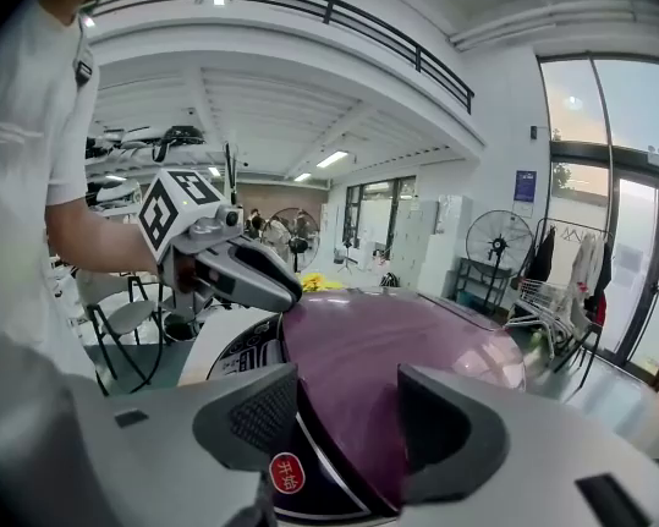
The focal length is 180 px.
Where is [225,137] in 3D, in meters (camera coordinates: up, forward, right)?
(2.518, 3.131, -2.101)

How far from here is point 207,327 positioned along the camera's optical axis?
539mm

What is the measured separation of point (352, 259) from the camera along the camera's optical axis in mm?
5478

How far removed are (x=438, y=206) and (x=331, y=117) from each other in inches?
87.39

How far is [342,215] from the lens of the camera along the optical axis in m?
5.97

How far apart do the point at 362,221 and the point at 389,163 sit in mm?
1993

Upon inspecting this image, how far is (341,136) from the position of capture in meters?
3.14

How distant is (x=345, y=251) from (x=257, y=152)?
3645 mm

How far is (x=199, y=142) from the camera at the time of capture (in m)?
1.26

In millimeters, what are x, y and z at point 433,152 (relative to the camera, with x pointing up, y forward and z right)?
(2201, 2990, 1950)

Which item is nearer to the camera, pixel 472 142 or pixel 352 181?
pixel 472 142

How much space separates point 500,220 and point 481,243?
0.47 meters

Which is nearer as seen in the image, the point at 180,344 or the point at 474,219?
the point at 180,344

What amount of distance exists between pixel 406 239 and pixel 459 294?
1.47 metres

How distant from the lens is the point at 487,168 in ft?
7.11

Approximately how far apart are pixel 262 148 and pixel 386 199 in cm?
335.5

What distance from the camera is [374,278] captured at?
418.8 centimetres

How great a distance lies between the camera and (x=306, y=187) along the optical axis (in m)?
6.25

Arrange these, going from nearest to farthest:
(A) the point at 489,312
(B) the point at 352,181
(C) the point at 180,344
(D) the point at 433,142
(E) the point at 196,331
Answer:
1. (C) the point at 180,344
2. (E) the point at 196,331
3. (A) the point at 489,312
4. (D) the point at 433,142
5. (B) the point at 352,181

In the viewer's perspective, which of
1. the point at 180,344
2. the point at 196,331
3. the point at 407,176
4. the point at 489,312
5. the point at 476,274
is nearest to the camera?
the point at 180,344

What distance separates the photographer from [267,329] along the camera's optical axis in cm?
20.0

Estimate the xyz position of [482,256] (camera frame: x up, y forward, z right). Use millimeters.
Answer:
(155, 2349, 2379)

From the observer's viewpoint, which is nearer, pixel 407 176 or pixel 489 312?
pixel 489 312
